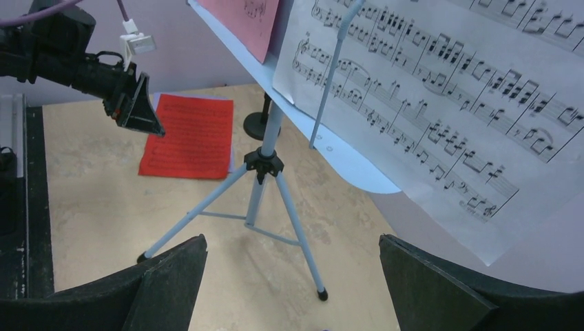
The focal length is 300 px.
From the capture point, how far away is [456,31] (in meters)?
0.148

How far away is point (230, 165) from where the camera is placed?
772mm

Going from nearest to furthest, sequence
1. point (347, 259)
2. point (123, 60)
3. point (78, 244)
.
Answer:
1. point (123, 60)
2. point (78, 244)
3. point (347, 259)

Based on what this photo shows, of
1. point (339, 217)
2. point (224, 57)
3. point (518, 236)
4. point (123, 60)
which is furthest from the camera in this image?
point (224, 57)

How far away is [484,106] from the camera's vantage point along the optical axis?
0.479ft

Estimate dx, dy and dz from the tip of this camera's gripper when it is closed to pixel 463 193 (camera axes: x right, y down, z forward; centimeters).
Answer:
(9.5, -2.2, 1.9)

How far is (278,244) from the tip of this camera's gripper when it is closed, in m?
0.539

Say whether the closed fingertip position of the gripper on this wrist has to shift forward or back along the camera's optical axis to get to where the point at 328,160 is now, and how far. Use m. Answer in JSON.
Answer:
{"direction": "forward", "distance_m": 0.066}

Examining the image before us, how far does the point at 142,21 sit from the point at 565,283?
101.5 centimetres

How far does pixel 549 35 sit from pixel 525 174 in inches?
2.36

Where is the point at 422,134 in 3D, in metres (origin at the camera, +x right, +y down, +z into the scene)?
(0.075, -0.020, 0.178)

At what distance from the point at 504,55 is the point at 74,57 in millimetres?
550

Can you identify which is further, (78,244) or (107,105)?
(78,244)

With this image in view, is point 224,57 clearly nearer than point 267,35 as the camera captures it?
No

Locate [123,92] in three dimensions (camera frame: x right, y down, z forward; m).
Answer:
(-0.295, -0.130, 0.504)

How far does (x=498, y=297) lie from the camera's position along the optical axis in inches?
2.44

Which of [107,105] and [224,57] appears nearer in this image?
[107,105]

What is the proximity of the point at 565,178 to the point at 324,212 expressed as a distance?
0.637 metres

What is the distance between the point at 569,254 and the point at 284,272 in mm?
484

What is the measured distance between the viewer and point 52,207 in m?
0.598

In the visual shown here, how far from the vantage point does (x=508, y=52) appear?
13.2 centimetres

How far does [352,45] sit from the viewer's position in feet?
0.667

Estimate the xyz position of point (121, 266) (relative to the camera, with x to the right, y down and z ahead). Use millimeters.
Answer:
(-333, 184, 561)

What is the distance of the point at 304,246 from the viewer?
1.788ft

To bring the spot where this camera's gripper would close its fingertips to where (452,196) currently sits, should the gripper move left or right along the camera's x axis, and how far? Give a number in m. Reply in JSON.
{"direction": "right", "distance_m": 0.092}

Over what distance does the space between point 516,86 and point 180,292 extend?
6.54 inches

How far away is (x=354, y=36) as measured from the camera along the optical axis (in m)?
0.201
